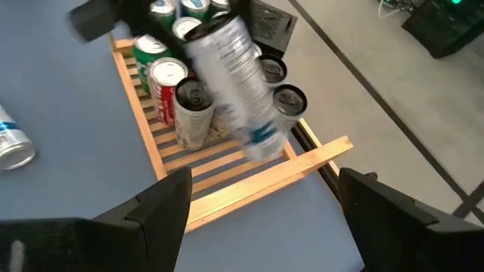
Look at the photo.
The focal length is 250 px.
Suppose a radar at the camera lens pinged once. Would the echo off the black-topped can at 274,68 arrive before the echo off the silver can at 219,45? No
If a depth map placed the black-topped can at 274,68 at the distance where the silver can at 219,45 really is, would the mapped distance for the black-topped can at 274,68 be too high or too low? Too low
If the tall dark-topped can at 290,97 slid a bit leftward in the camera's view, would the room between it and the gripper become larger or smaller? Smaller
